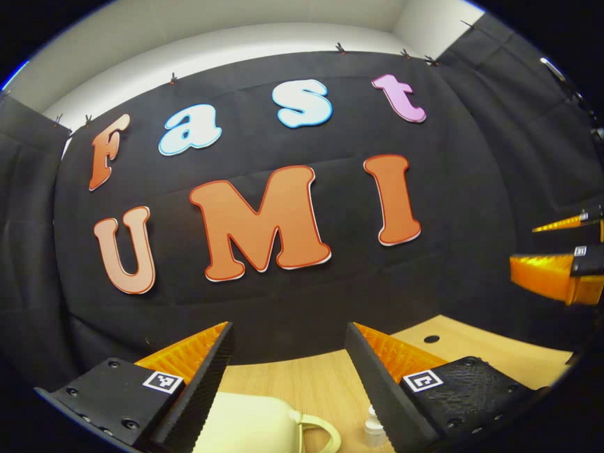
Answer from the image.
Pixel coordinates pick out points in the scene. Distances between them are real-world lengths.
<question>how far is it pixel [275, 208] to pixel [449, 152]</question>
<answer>about 691 mm</answer>
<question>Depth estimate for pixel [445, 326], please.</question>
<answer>about 648 mm</answer>
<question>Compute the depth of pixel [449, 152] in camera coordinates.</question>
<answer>about 670 mm</answer>
